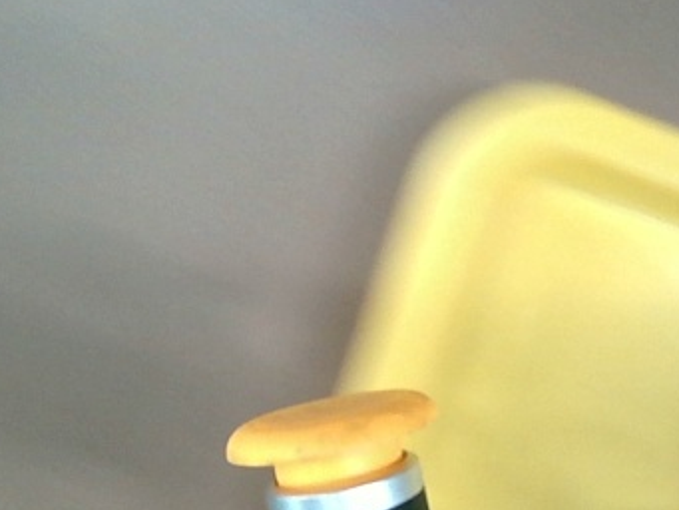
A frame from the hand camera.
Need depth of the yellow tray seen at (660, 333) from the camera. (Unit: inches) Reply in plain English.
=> Relative to the camera, the yellow tray seen at (660, 333) sits at a depth of 9.9in.
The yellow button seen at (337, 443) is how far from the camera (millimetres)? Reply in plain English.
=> Along the camera's viewing axis, the yellow button seen at (337, 443) is 135mm out.
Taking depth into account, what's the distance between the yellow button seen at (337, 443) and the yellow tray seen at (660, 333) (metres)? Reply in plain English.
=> The 3D distance between the yellow button seen at (337, 443) and the yellow tray seen at (660, 333) comes to 0.149m.
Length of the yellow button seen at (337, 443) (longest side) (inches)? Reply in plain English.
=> The object referred to as the yellow button seen at (337, 443) is roughly 1.4in long.
